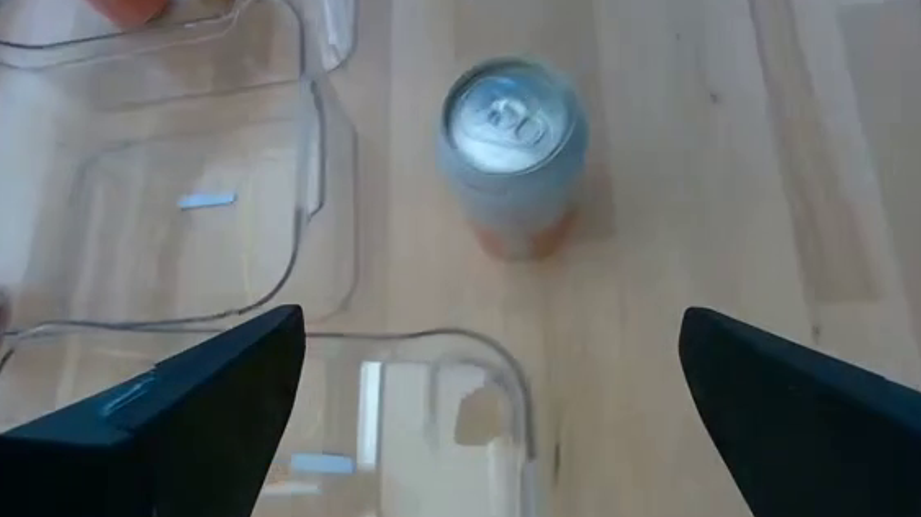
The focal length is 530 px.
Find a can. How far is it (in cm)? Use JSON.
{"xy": [514, 126], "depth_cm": 21.6}
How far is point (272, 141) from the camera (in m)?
0.381
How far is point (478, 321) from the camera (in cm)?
31.7
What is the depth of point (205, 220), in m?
0.374
